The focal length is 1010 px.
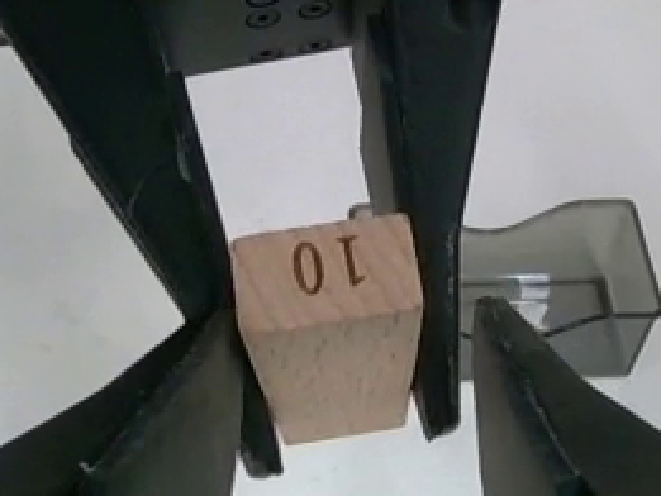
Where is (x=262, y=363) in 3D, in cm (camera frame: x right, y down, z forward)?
(-1.0, 1.6, 14.4)

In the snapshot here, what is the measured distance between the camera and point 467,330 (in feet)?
1.820

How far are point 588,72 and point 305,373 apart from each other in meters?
0.614

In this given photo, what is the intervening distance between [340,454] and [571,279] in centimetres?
17.7

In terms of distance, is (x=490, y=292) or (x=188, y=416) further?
(x=490, y=292)

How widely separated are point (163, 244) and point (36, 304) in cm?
46.5

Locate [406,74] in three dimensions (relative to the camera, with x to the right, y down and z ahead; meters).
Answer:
(0.011, -0.025, 0.144)

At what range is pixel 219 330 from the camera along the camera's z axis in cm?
13.2

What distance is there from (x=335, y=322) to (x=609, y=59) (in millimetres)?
639

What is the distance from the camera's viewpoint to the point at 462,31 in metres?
0.141

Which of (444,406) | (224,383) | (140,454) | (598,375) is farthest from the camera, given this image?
(598,375)

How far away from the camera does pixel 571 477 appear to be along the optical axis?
8.2 cm

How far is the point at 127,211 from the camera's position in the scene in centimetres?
14.9

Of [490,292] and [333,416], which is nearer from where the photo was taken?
[333,416]

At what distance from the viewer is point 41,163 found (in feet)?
2.184

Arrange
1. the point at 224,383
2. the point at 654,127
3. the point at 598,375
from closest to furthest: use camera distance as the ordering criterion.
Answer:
the point at 224,383 → the point at 598,375 → the point at 654,127

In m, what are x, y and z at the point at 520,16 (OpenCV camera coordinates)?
(0.146, -0.178, 0.756)

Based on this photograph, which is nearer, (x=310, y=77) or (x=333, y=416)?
(x=333, y=416)

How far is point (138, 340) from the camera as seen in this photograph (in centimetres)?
57.6

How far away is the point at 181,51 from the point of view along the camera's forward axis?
0.599 feet

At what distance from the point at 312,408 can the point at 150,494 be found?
0.232ft

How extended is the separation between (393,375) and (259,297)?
3.2 cm

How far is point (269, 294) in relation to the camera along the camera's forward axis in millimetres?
135
